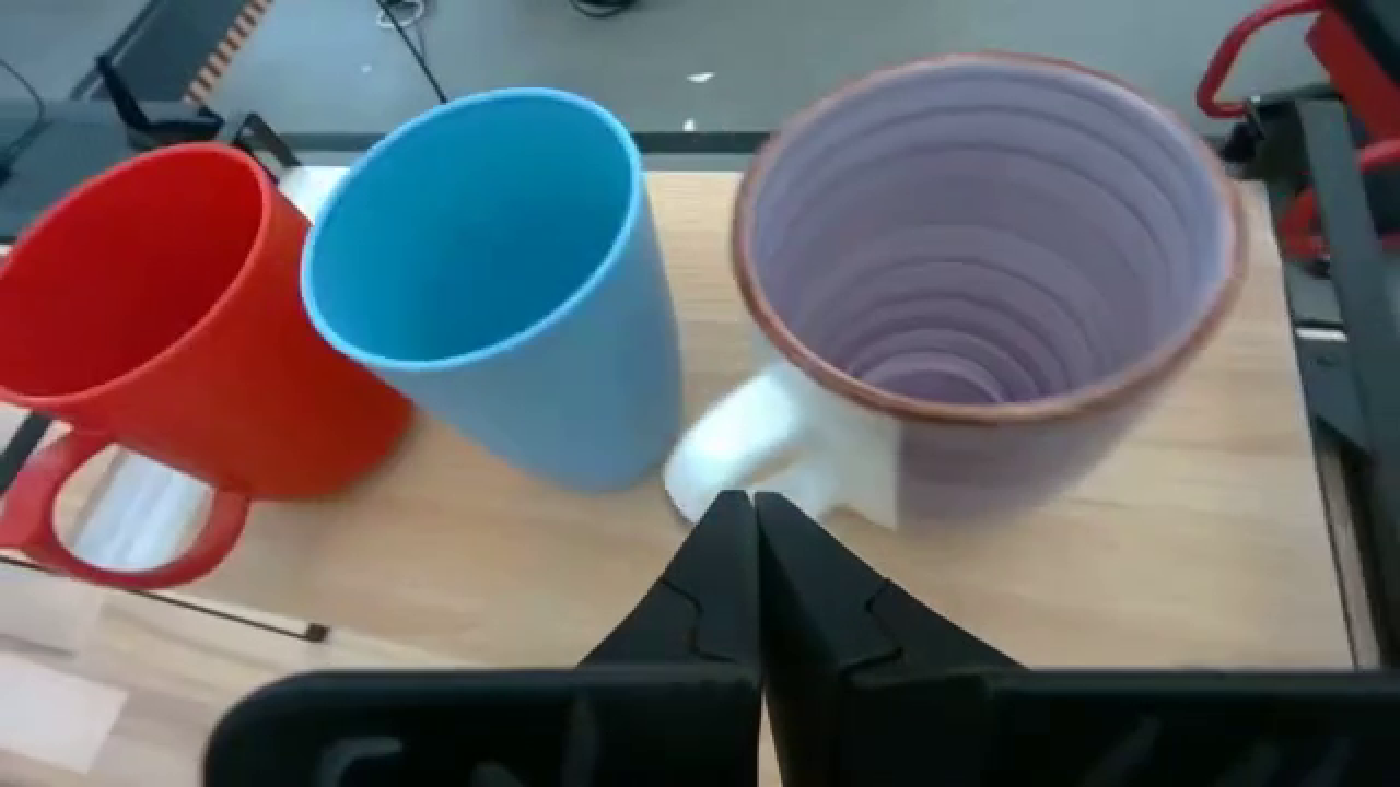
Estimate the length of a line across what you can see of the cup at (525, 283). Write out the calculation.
Actual size: about 7.4 cm
Edges: (437, 415), (627, 131)
Size in pixels = sqrt((627 - 437)^2 + (415 - 131)^2) = 342 px
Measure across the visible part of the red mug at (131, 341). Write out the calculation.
Actual size: about 11.3 cm
Edges: (57, 206), (237, 535)
Size in pixels = sqrt((237 - 57)^2 + (535 - 206)^2) = 375 px
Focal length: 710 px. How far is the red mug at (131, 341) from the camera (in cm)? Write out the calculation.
Distance = focal length * actual size / size in pixels = 710 * 11.3 / 375 = 21.4 cm
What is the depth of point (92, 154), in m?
0.96
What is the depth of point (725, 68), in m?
2.01
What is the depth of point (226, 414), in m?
0.20
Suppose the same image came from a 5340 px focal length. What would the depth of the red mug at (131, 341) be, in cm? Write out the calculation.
Distance = focal length * actual size / size in pixels = 5340 * 11.3 / 375 = 160.9 cm
